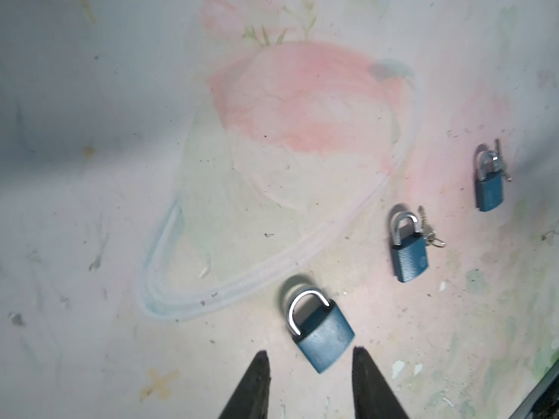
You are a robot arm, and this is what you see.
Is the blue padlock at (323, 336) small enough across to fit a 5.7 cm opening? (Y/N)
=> Y
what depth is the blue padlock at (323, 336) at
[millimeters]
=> Approx. 210 mm
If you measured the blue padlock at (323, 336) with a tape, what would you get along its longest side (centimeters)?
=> Approx. 6.5 cm
